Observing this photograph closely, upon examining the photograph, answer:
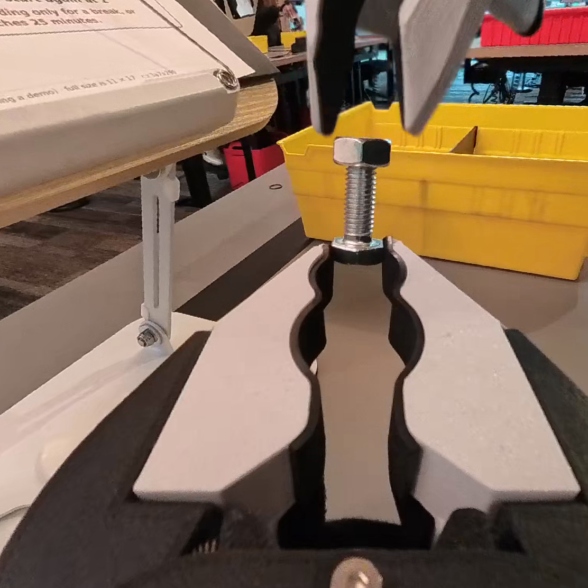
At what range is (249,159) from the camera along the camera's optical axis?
1553 mm

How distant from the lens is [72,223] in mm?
2646

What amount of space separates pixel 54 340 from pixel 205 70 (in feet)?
0.85

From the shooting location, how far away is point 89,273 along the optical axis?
1.507 feet

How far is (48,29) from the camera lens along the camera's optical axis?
0.620 ft

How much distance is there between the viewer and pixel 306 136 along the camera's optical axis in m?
0.43

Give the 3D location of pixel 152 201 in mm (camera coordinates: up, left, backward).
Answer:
(50, 73, -244)

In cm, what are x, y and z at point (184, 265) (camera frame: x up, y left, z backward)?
(2.8, 10.5, -44.6)

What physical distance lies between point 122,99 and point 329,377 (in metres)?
0.19

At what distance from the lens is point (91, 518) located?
0.07 metres

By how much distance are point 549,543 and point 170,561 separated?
1.96 inches

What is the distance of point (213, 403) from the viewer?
0.08 metres

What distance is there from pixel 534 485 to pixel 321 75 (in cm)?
12.7

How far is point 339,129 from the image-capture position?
489 mm

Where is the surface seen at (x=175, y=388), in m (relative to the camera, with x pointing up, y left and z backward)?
(-0.018, 0.021, -0.084)

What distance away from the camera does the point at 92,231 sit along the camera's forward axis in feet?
8.24
